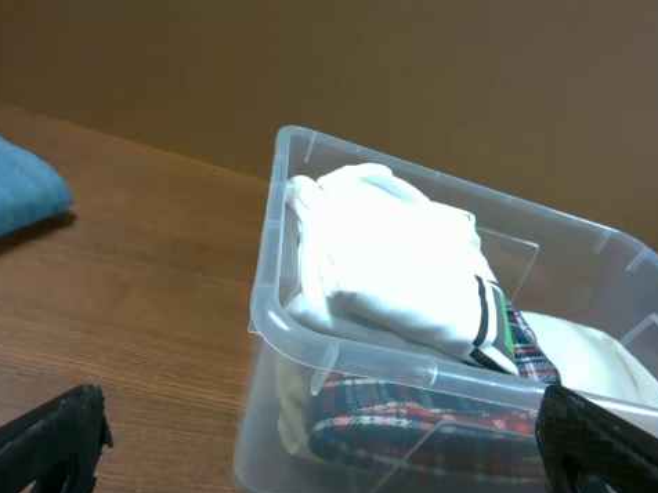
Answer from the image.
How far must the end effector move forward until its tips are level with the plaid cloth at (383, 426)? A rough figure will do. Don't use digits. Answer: Seventy-six millimetres.
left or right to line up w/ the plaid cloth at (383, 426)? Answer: Right.
